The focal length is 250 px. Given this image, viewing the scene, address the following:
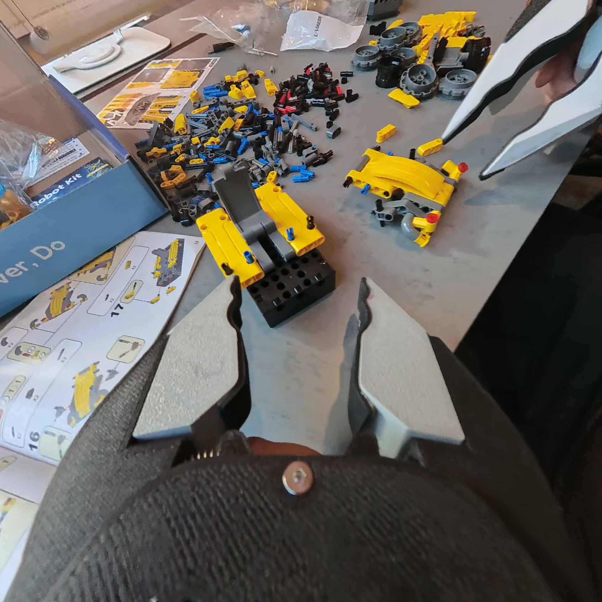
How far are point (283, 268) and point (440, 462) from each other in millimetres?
139

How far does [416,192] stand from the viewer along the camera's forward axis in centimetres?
19.6

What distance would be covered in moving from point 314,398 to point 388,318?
0.275 ft

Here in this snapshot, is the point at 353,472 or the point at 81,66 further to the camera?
the point at 81,66

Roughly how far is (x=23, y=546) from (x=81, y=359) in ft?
0.316

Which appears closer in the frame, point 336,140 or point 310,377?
point 310,377

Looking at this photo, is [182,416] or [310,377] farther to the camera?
[310,377]

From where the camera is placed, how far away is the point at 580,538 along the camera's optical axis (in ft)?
0.600

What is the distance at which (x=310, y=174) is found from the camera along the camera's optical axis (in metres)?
0.243

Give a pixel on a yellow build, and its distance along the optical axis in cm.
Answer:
(405, 178), 19.2 cm

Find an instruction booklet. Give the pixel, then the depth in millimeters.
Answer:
(75, 329), 191 millimeters

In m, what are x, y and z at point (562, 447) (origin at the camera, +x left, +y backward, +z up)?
(-0.231, -0.223, -0.129)

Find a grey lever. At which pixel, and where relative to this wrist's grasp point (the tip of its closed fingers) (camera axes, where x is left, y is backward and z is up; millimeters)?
[285, 247], offset (10, -19, 21)

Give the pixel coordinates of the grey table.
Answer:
(407, 293)

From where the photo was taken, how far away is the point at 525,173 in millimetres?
219

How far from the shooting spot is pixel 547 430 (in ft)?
0.773

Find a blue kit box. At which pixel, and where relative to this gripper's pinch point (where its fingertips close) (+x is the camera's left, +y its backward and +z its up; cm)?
(75, 208), offset (17.3, -4.1, 5.6)

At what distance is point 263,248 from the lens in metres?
0.182

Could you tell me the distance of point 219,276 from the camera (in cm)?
20.8

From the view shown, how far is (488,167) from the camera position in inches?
7.40

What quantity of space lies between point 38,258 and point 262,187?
18.4cm

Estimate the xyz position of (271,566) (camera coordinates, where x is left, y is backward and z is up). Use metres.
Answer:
(0.005, -0.040, -0.042)
